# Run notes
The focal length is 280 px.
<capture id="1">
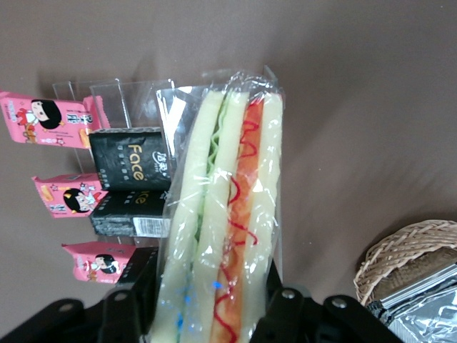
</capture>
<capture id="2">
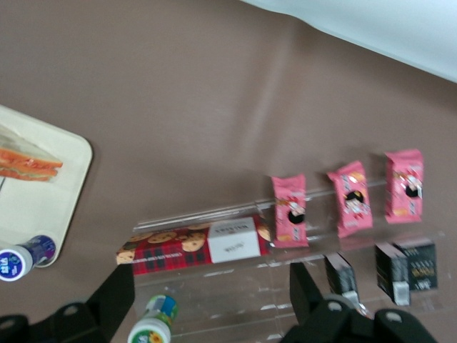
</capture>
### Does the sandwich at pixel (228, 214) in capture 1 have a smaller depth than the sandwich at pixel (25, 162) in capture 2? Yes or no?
yes

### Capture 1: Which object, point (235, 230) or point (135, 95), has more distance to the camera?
point (135, 95)

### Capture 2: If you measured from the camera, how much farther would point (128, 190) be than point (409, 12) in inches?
~4.3 inches

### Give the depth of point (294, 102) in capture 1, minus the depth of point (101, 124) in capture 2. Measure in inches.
-7.9 inches

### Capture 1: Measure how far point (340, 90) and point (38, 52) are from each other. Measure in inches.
~13.9 inches

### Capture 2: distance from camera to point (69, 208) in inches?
~20.6 inches

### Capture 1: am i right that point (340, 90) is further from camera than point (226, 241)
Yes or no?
yes

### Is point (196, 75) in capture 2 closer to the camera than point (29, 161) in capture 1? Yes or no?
no

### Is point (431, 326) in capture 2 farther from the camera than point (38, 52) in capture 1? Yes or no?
yes

